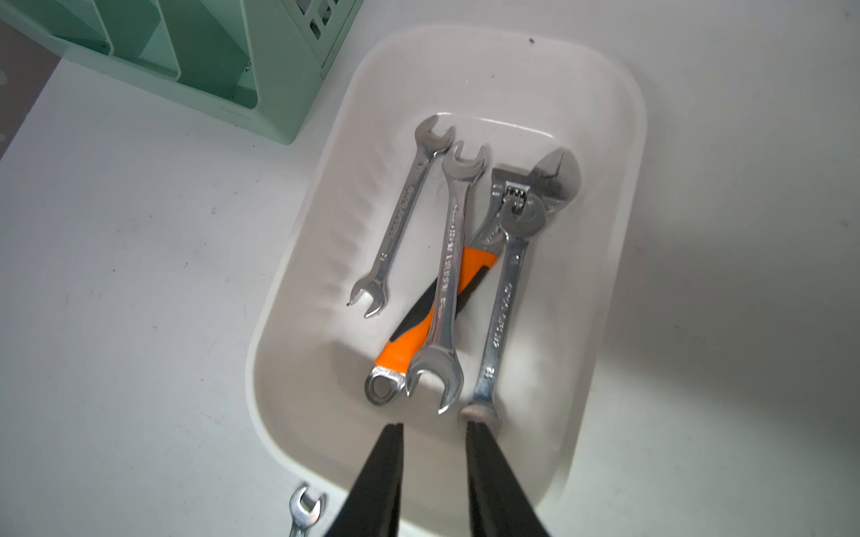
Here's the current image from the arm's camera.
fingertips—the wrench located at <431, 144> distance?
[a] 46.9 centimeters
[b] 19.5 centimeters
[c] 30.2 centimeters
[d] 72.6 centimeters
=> b
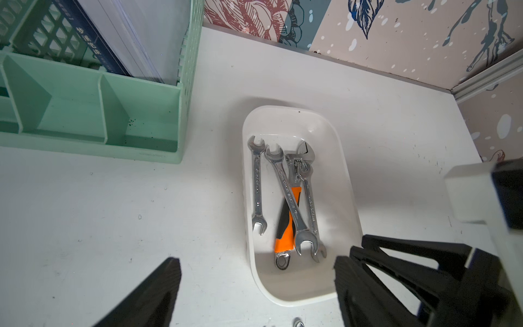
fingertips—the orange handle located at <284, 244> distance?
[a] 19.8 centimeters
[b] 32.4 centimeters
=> a
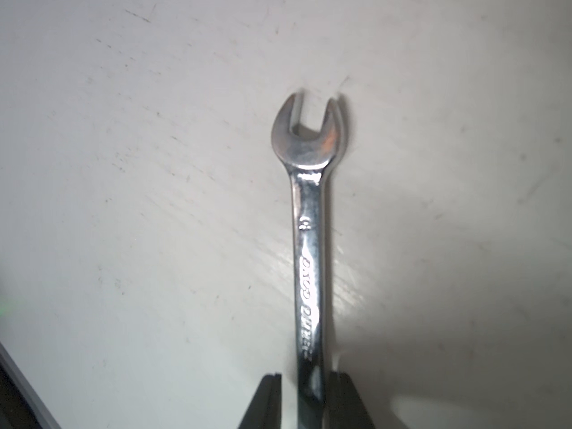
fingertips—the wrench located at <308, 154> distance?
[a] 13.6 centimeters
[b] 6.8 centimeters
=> b
